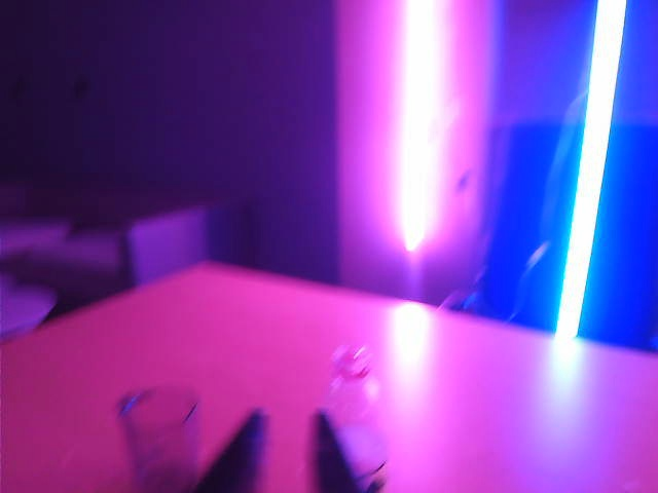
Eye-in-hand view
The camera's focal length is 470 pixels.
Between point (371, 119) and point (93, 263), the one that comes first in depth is point (371, 119).
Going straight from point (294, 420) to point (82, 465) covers 0.27 meters.
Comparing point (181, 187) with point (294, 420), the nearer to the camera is point (294, 420).
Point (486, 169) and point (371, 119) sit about 0.42 meters from each other.
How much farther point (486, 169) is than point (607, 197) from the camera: 0.31 meters.
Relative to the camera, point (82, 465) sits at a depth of 0.57 meters.
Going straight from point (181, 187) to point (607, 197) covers 2.10 meters.
